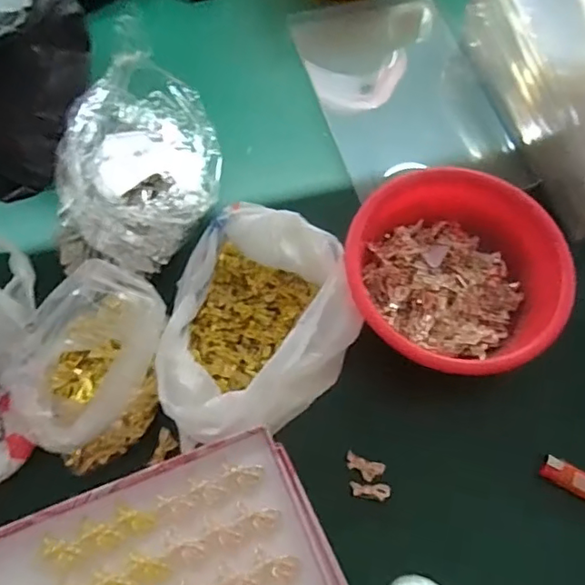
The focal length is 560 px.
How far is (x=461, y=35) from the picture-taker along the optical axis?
661mm

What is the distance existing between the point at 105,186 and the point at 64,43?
13.1cm

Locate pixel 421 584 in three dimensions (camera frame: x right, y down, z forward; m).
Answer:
(0.031, 0.071, 0.136)

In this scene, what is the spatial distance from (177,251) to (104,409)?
17.4 centimetres

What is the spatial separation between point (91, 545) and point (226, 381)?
0.532ft

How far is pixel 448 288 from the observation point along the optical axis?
52.1 centimetres

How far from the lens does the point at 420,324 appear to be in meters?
0.512

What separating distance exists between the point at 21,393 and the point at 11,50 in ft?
0.966

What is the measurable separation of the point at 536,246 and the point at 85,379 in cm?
41.0

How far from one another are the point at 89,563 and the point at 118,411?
10.8cm

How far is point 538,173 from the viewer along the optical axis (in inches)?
23.21

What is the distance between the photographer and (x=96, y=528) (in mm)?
394

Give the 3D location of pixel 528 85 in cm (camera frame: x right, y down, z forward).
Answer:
(24.9, -21.8, 59.4)

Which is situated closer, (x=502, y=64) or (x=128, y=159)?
(x=128, y=159)

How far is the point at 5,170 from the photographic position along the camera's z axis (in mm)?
553

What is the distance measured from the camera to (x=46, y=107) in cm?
53.3

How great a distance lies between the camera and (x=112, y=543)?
0.392m

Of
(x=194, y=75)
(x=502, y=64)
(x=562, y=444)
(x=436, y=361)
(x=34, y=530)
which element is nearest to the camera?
(x=34, y=530)

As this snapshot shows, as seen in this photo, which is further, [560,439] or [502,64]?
[560,439]

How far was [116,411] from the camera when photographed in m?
0.440

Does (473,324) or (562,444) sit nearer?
(473,324)

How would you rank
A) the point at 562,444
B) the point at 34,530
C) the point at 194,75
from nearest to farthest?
the point at 34,530, the point at 194,75, the point at 562,444

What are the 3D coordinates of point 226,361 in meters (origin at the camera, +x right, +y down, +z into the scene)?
(-0.058, 0.061, 0.498)
